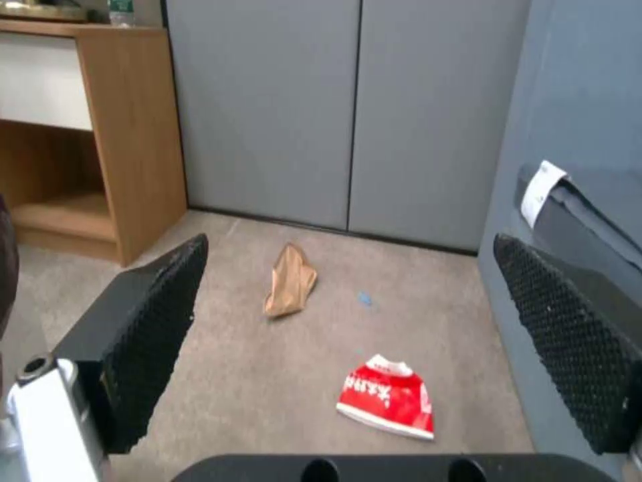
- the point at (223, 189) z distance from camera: 114.8 centimetres.
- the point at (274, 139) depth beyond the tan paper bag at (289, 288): 22.3 centimetres.
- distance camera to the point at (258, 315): 78.4 centimetres.
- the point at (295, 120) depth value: 102.3 centimetres.
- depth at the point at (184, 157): 113.2 centimetres.
